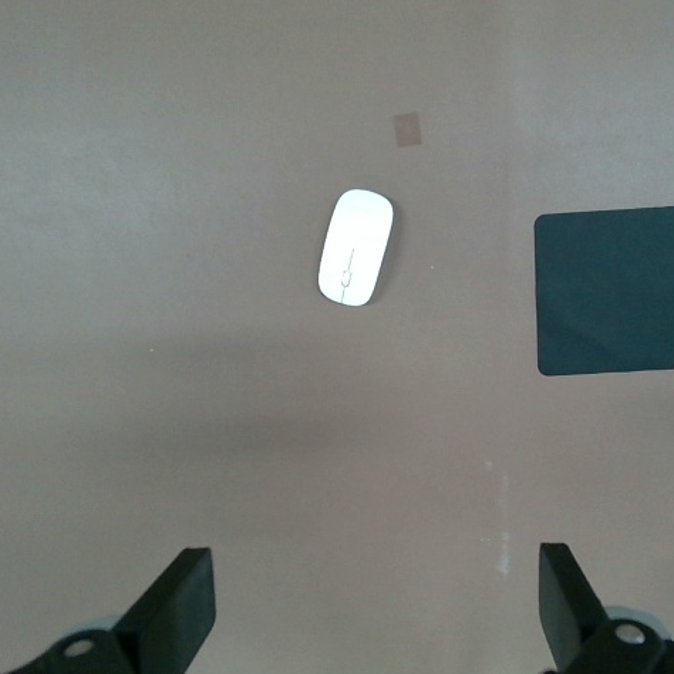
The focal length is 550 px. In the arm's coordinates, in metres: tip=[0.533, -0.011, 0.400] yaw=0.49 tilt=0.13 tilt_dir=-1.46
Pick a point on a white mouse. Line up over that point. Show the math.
White mouse: at (363, 214)
Spot straight below the gripper: (422, 325)
Offset right in the picture ≈ -0.055 m
Offset up in the picture ≈ 0.112 m
Picture right, in the arm's axes = (cos(yaw), sin(yaw)) = (cos(0.49), sin(0.49)) = (0.882, 0.471)
Picture up, in the arm's axes = (-sin(yaw), cos(yaw)) = (-0.471, 0.882)
Move = offset right × picture right + offset up × picture up = -0.055 × (0.882, 0.471) + 0.112 × (-0.471, 0.882) = (-0.101, 0.073) m
New position = tip + move = (0.533, -0.011) + (-0.101, 0.073) = (0.432, 0.062) m
Distance to move = √((-0.101)² + 0.073²) = 0.125 m
Lined up before moving (within 0.02 m)? 0.125 ≥ 0.02, so no
